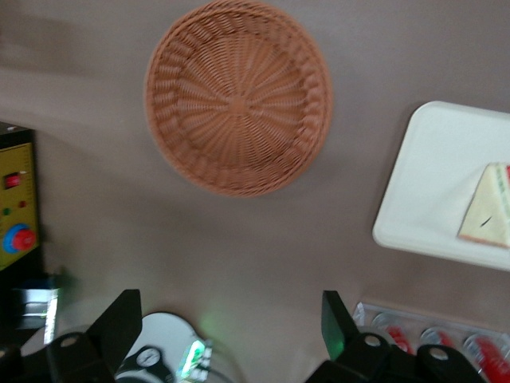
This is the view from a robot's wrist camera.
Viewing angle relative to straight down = 21°
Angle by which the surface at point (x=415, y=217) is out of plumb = 90°
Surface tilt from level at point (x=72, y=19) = 0°
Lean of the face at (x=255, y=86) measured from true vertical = 87°
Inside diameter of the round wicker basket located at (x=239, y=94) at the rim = 276 millimeters
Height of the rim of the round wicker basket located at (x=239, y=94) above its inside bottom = 46 millimeters
